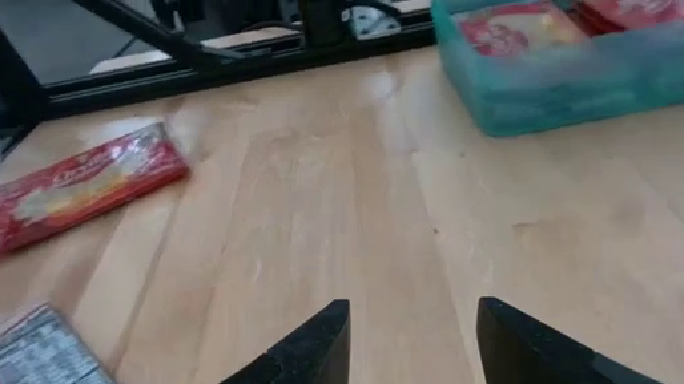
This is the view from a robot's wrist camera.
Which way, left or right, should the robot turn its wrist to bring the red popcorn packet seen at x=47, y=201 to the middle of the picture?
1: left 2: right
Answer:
1: left
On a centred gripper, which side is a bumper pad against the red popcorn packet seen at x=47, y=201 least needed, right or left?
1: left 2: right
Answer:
2: right
